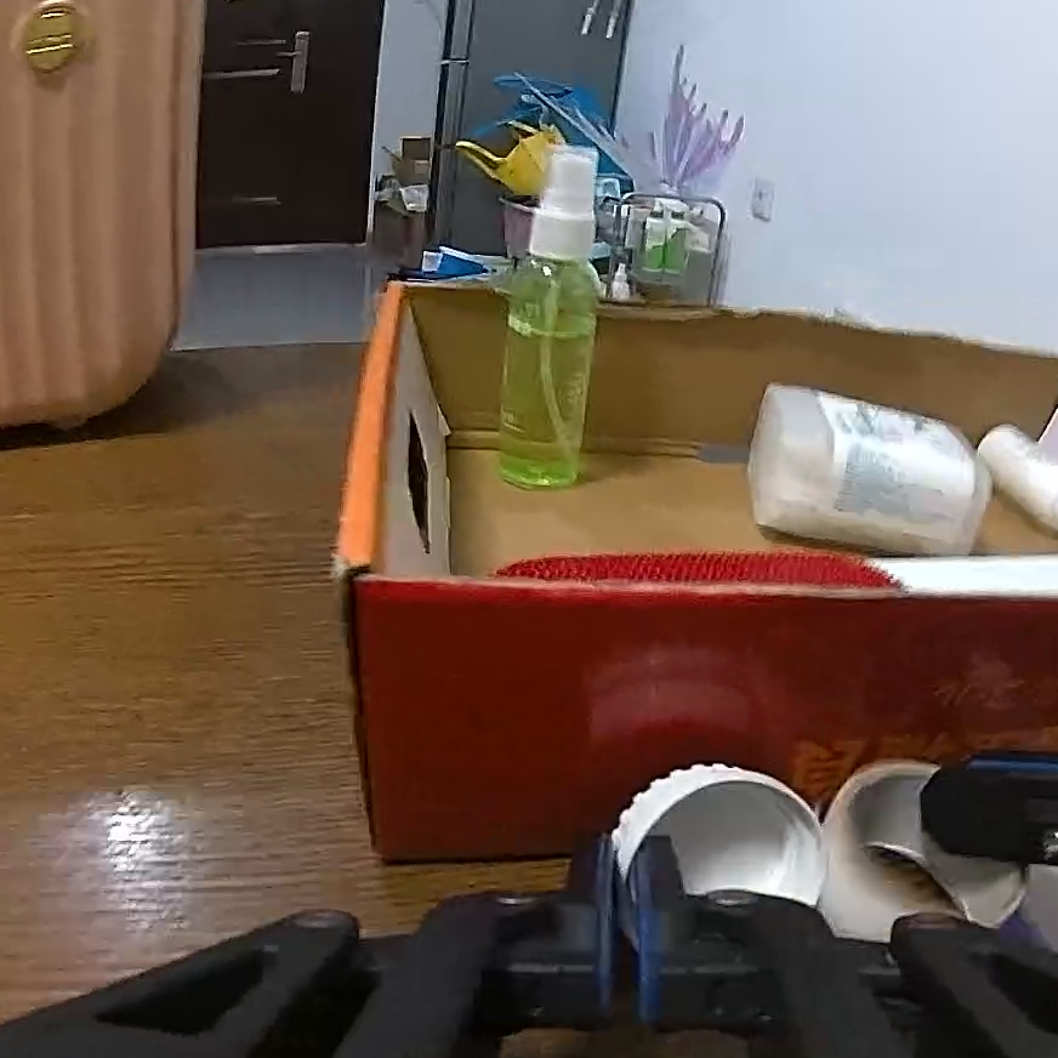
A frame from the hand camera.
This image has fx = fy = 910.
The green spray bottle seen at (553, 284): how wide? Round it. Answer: roughly 0.03 m
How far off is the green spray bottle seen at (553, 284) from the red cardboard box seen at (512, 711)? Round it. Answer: roughly 0.19 m
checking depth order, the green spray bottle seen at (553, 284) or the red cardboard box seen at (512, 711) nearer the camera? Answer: the red cardboard box
